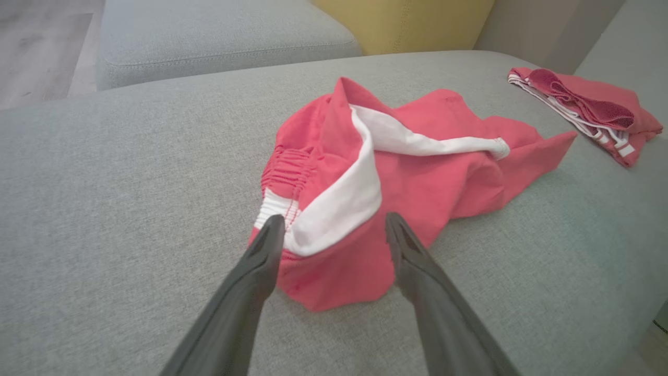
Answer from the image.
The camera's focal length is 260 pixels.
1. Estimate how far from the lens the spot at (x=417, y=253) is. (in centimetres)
About 8.3 centimetres from the camera.
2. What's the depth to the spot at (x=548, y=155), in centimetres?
Maybe 23.1 centimetres.
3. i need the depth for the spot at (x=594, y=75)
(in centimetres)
About 66.7 centimetres.
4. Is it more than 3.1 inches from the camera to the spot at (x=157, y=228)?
Yep
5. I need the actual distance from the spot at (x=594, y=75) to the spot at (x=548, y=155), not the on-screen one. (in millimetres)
I'd say 748 millimetres.
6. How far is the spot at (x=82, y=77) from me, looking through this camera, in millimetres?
Roughly 1010 millimetres from the viewpoint.
